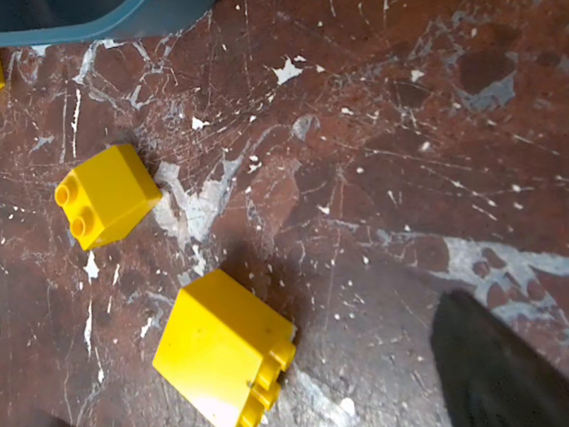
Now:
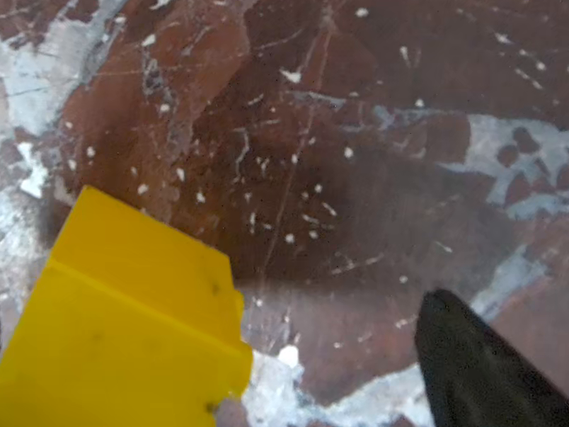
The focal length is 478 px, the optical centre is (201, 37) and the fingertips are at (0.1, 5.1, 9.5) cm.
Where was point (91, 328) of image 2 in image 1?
[196, 326]
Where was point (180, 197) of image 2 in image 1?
[271, 282]
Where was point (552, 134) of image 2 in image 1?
[514, 254]
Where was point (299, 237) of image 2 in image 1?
[343, 316]
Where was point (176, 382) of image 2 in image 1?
[233, 365]
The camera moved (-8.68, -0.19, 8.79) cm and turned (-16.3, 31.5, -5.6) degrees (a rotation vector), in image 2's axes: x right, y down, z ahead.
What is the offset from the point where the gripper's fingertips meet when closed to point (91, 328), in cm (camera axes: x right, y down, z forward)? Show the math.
Same point in image 1: (196, 326)
Lens distortion: small
With the camera's turn undone = (196, 326) rotated by (16.3, -31.5, 5.6) degrees = (-105, 180)
Shift in x = -105 - 91 = -196 px
Pixels from centre = -105 - 201 = -306 px
Depth = (focal length * move right - pixels from centre * move ahead) / shift = (478 * (-8.68) - (-306) * 8.79) / (-196) = (-4149.04 - (-2689.74)) / (-196) = -1459.3 / (-196) = 7.4 cm
Right of the camera: about -1.7 cm
Down from the camera: about 4.2 cm
From the fingertips = (right, down, depth) - fingertips = (-1.7, 4.2, 7.4) - (0.1, 5.1, 9.5) = (-1.8, -0.9, -2.1) cm
Between the fingers? maybe
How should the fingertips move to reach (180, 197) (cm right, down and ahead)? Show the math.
Same point in image 1: (271, 282)
Lens distortion: small
With the camera's turn undone = (271, 282) rotated by (16.3, -31.5, 5.6) degrees = (-17, 131)
Shift in x = -17 - 180 = -197 px
Pixels from centre = -17 - 201 = -218 px
Depth = (focal length * move right - pixels from centre * move ahead) / shift = (478 * (-8.68) - (-218) * 8.79) / (-197) = (-4149.04 - (-1916.22)) / (-197) = -2232.82 / (-197) = 11.3 cm
Right of the camera: about -0.5 cm
Down from the camera: about 3.5 cm
From the fingertips = (right, down, depth) - fingertips = (-0.5, 3.5, 11.3) - (0.1, 5.1, 9.5) = (-0.6, -1.6, 1.8) cm
Between the fingers? no
